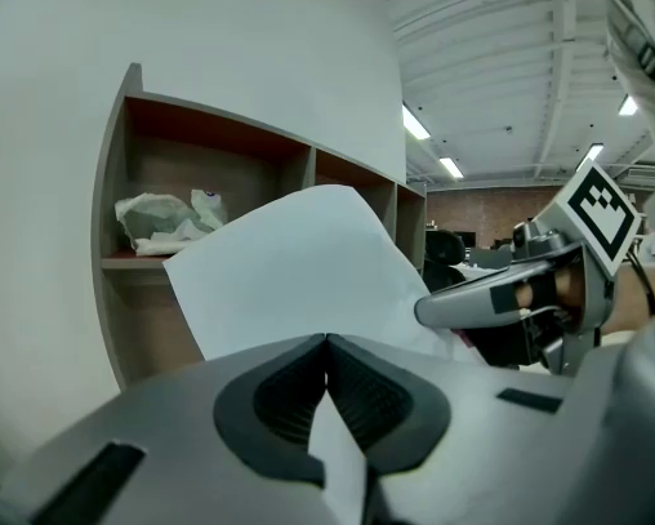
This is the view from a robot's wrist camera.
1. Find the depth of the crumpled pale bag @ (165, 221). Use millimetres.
approximately 207 mm
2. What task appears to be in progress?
Handling a large white sheet
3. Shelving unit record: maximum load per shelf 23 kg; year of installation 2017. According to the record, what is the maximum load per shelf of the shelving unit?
The maximum load per shelf is 23 kg.
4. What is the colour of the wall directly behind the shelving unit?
White
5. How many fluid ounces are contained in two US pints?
32 US fluid ounces
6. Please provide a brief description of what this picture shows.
A gripper holds a large white sheet in front of a shelving unit containing a crumpled pale bag, with a second gripper device bearing a black-and-white marker on the right.
